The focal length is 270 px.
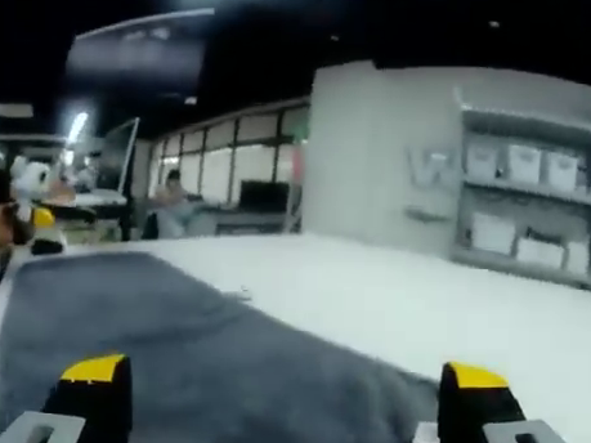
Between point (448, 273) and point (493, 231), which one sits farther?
point (493, 231)

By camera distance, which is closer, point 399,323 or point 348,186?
point 399,323

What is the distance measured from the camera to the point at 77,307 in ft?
0.790

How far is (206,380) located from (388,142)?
2.939 metres

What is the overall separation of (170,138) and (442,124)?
5297 mm

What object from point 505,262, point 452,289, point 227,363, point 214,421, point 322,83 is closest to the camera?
point 214,421

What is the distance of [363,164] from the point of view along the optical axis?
2868mm

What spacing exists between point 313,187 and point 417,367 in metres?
2.967

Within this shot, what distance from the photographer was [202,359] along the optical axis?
0.207 metres

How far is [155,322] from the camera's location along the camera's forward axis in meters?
0.256

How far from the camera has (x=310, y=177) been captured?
315.3 cm

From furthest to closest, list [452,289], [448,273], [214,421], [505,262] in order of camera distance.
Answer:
[505,262], [448,273], [452,289], [214,421]

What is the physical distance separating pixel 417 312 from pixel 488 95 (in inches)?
114.42

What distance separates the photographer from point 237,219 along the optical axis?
2656mm

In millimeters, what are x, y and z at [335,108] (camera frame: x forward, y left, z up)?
(2971, -474, 1313)

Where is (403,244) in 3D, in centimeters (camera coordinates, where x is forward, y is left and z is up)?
(268.7, -112.9, -22.2)

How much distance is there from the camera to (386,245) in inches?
110.09

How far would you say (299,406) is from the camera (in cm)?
16.4

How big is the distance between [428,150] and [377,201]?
30.89 inches

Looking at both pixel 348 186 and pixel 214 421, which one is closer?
pixel 214 421

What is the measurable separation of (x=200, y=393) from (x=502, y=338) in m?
0.392

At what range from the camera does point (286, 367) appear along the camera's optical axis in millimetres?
215

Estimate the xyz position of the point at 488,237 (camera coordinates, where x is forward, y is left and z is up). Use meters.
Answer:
(1.873, -1.623, -0.104)
